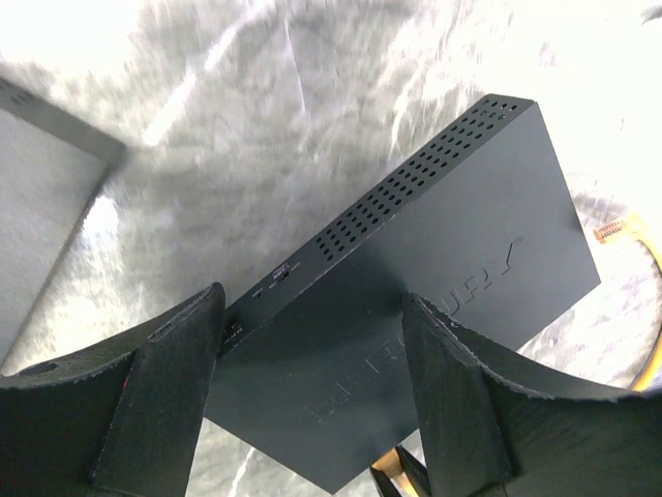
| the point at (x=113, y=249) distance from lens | 136 millimetres |
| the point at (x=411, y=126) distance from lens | 149 millimetres |
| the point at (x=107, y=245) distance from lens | 135 millimetres |
